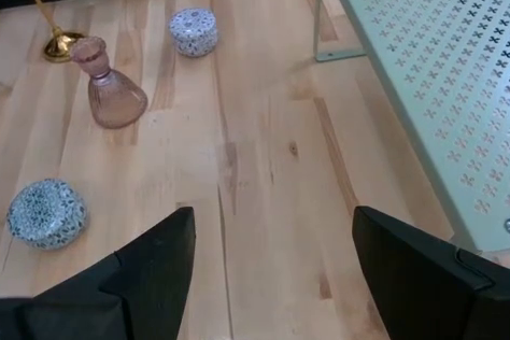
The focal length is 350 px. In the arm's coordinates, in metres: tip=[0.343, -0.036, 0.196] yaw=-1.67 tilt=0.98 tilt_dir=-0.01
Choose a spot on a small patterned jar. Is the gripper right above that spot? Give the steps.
Small patterned jar: pixel (192, 23)
Spot straight below the gripper: (297, 338)
Offset right in the image ≈ -0.104 m
Offset up in the image ≈ 0.358 m
Image right, in the arm's axes = (cos(yaw), sin(yaw)) = (cos(-1.67), sin(-1.67)) = (-0.099, -0.995)
Image up, in the arm's axes = (-sin(yaw), cos(yaw)) = (0.995, -0.099)
Move = offset right * image right + offset up * image up = -0.104 * (-0.099, -0.995) + 0.358 * (0.995, -0.099) = (0.367, 0.068) m
Target = tip + move = (0.343, -0.036) + (0.367, 0.068) = (0.710, 0.032) m
Length of the move = sqrt(0.367^2 + 0.068^2) = 0.373 m
Lined up (within 0.02 m)? 0.373 >= 0.02, so no
